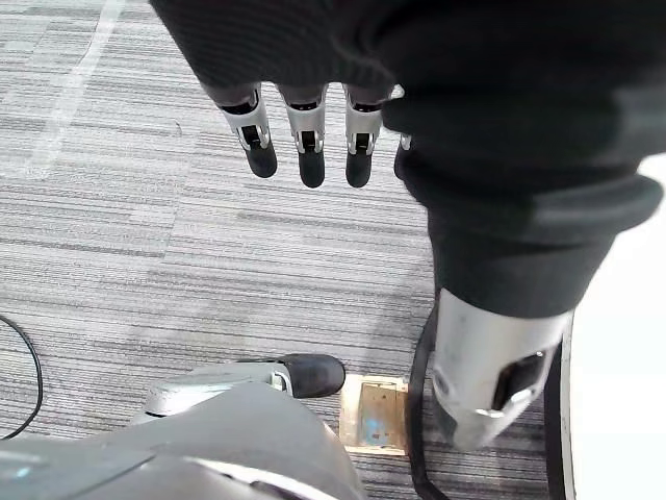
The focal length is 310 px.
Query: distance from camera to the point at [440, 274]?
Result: ~7.6 cm
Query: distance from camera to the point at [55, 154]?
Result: ~64.7 cm
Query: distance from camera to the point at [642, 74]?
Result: ~4.0 cm
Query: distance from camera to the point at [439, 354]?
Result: ~8.0 cm
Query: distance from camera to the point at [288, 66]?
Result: ~8.2 cm
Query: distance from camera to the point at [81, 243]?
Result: ~58.7 cm
